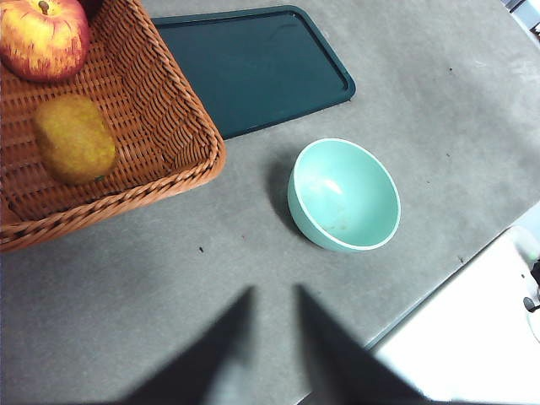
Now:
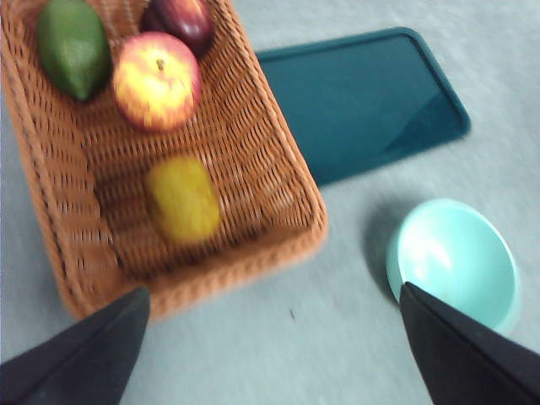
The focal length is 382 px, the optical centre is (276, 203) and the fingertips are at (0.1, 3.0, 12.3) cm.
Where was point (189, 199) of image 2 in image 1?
[81, 131]
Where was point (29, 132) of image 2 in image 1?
out of view
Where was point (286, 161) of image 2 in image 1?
[181, 101]
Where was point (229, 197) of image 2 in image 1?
[128, 145]
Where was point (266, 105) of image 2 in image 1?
[158, 52]
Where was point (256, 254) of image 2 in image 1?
[156, 182]
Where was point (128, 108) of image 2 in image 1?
[11, 50]
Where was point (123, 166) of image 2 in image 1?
[11, 116]
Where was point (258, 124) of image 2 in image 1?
[152, 72]
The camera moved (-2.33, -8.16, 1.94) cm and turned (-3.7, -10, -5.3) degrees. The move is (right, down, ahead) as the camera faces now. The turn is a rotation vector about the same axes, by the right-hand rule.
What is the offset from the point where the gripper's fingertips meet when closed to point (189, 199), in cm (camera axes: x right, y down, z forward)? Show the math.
In image 1: (81, 131)
Lens distortion: small
Corrected for the turn = (81, 131) rotated by (3.7, 10, 5.3) degrees = (165, 97)
Parallax in y = 97 − 199 = -102 px
Pixels from centre = 97 − 203 = -106 px
Depth = (focal length × move down − pixels from centre × move ahead) ÷ parallax = (382 × (-8.16) − (-106) × 1.94) ÷ (-102) = (-3117.12 − (-205.64)) ÷ (-102) = -2911.48 ÷ (-102) = 28.5 cm
Right of the camera = (x − centre x) × depth ÷ focal length = (189 − 276) × 28.5 ÷ 382 = -6.5 cm
Down from the camera = (y − centre y) × depth ÷ focal length = (199 − 203) × 28.5 ÷ 382 = -0.3 cm
From the fingertips = (right, down, depth) − fingertips = (-6.5, -0.3, 28.5) − (0.1, 3.0, 12.3) = (-6.6, -3.3, 16.2) cm
If I closed now, would that point be between the fingertips? no
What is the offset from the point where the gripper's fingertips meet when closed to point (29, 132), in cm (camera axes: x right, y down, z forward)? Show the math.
In image 1: out of view, so can't triangulate
Depth ≈ 27.0 cm
Right of the camera = (x − centre x) × depth ÷ focal length = (29 − 276) × 27.0 ÷ 382 = -17.5 cm
Down from the camera = (y − centre y) × depth ÷ focal length = (132 − 203) × 27.0 ÷ 382 = -5.0 cm
From the fingertips = (right, down, depth) − fingertips = (-17.5, -5.0, 27.0) − (0.1, 3.0, 12.3) = (-17.6, -8.0, 14.7) cm
If I closed now, would that point be between the fingertips? no
